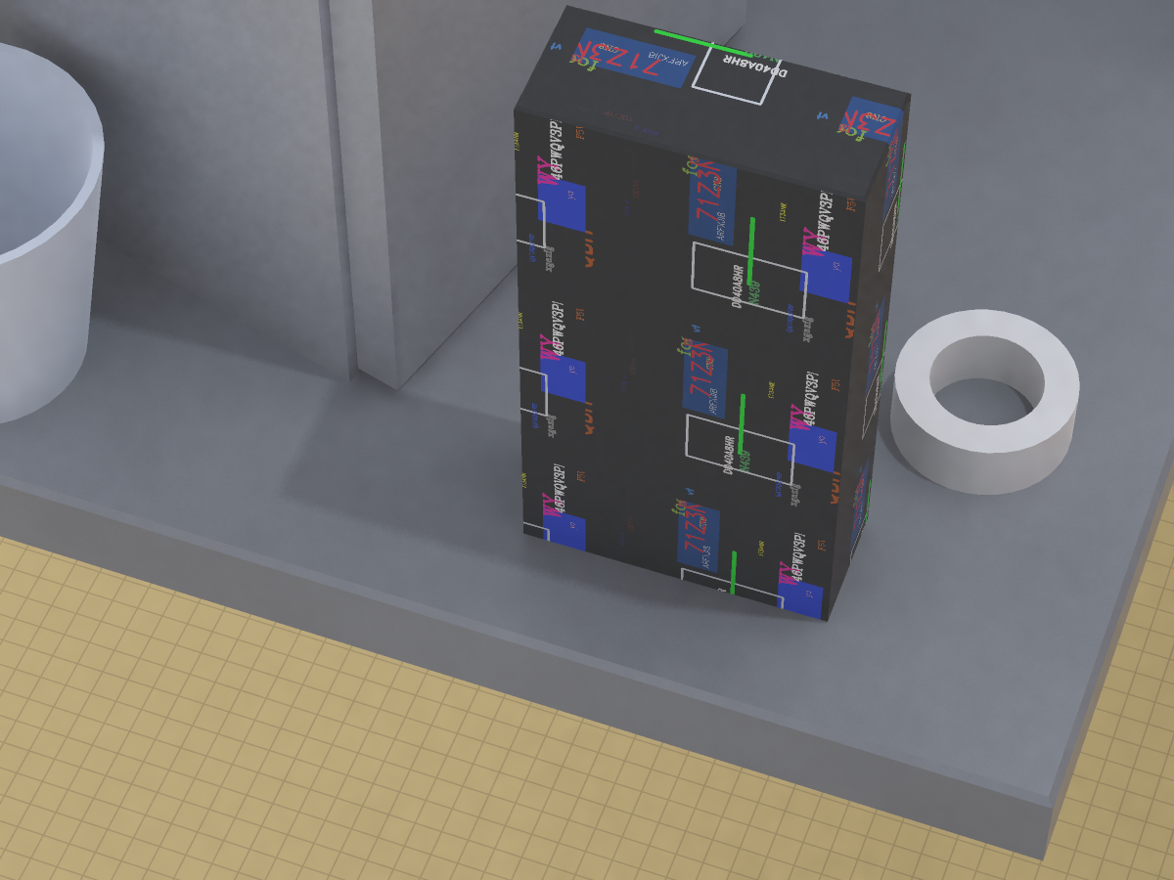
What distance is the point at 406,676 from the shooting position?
6.635 feet

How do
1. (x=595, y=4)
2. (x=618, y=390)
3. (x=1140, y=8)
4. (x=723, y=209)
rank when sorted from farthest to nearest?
(x=1140, y=8)
(x=595, y=4)
(x=618, y=390)
(x=723, y=209)

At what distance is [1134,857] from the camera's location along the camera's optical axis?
76.78 inches

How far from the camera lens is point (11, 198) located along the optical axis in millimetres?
1033

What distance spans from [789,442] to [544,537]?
0.098 metres

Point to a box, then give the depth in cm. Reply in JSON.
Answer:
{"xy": [702, 305], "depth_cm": 89.2}

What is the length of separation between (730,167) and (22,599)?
49.80 inches

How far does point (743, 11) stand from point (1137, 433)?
19.0cm

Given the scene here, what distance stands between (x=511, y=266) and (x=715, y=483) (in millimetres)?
132

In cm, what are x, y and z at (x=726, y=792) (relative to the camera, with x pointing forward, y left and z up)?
(197.5, -7.6, -19.2)

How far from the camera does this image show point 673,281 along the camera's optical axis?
2.917 feet

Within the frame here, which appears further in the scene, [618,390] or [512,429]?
[512,429]

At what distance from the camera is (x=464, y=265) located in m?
1.021

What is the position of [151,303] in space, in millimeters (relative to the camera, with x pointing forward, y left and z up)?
(1047, 126, 39)

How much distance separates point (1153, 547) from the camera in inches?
81.78

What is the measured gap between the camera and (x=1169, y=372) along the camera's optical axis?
103.1cm

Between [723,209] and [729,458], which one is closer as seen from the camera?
[723,209]

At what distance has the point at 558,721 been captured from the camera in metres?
2.004
